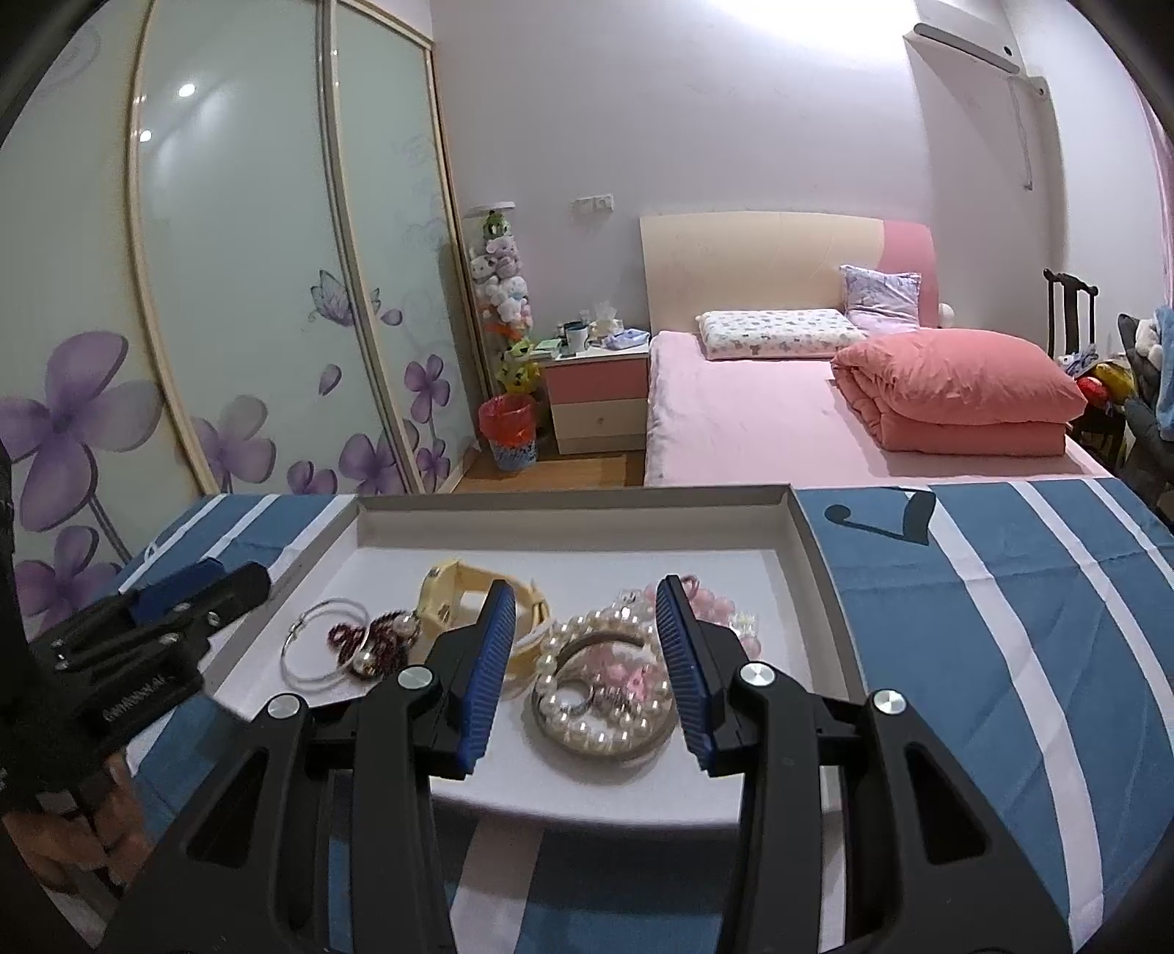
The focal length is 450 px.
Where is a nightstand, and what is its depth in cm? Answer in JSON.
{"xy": [596, 389], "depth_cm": 191.9}
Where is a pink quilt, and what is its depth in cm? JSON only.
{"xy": [723, 422], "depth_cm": 116.5}
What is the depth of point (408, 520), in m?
0.328
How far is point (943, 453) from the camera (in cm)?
86.7
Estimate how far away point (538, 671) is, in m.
0.193
